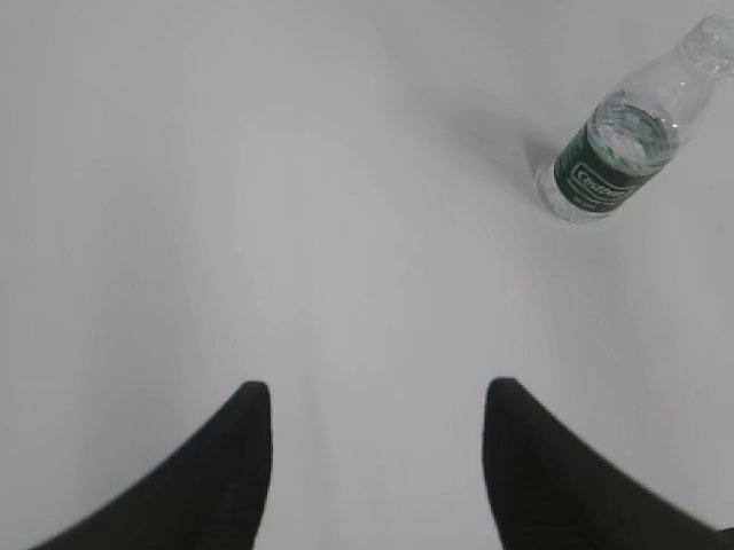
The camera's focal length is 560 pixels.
Prompt: Does the point at <95, 196> fall at a range of less than 30 centimetres from the camera? (yes/no)
Response: no

Prompt: Tell me how far into the scene the point at <322, 488> sits, measured from the camera. Round it. Reply in plain English.
Response: Estimated at 33 centimetres.

Prompt: Pick the farther one: the point at <320, 382> or the point at <479, 53>. Reply in plain English.
Response: The point at <479, 53> sits farther back.

Prompt: Would you say the point at <467, 444> is behind the point at <181, 42>, depth-wise, from the camera's view? (yes/no)
Response: no

Prompt: What distance separates the point at <431, 424> from the camera? Round it. Reply in plain English.
Response: 36 centimetres, roughly.

